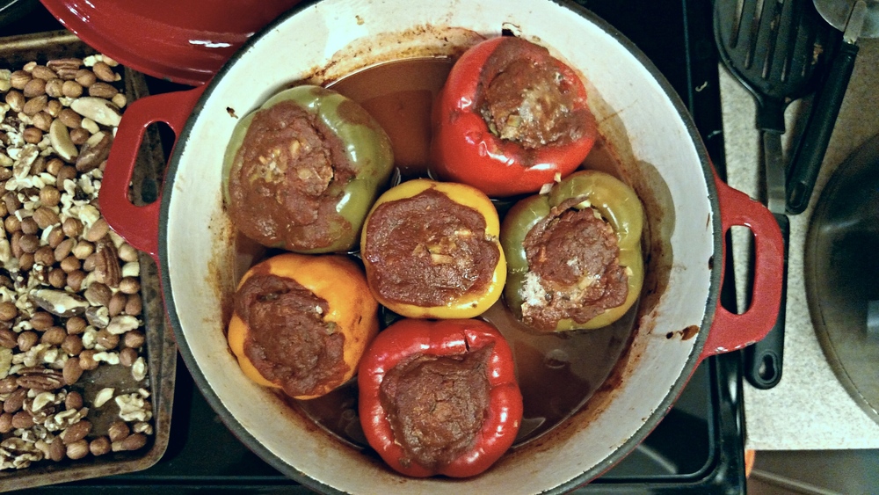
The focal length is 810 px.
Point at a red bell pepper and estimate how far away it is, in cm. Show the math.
Location: (497, 145)
Endpoints: (431, 147), (585, 98)
Apparent size = √((585 − 431)² + (147 − 98)²) = 162 px
Actual size ≈ 8.1 cm
Distance from the camera = focal length × actual size ÷ apparent size = 810 × 8.1 ÷ 162 = 40.5 cm
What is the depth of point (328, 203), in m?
0.41
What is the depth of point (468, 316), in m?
0.41
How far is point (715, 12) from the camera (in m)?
0.45
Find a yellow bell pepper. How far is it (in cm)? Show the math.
Location: (434, 254)
Endpoints: (369, 212), (499, 296)
Apparent size = √((499 − 369)² + (296 − 212)²) = 155 px
Actual size ≈ 7.6 cm
Distance from the camera = focal length × actual size ÷ apparent size = 810 × 7.6 ÷ 155 = 39.7 cm
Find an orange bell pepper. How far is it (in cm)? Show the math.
Location: (287, 315)
Endpoints: (242, 369), (363, 276)
Apparent size = √((363 − 242)² + (369 − 276)²) = 153 px
Actual size ≈ 7.5 cm
Distance from the camera = focal length × actual size ÷ apparent size = 810 × 7.5 ÷ 153 = 39.7 cm
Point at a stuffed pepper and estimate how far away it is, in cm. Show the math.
Location: (306, 170)
Endpoints: (244, 233), (364, 110)
Apparent size = √((364 − 244)² + (233 − 110)²) = 172 px
Actual size ≈ 8.7 cm
Distance from the camera = focal length × actual size ÷ apparent size = 810 × 8.7 ÷ 172 = 41.0 cm
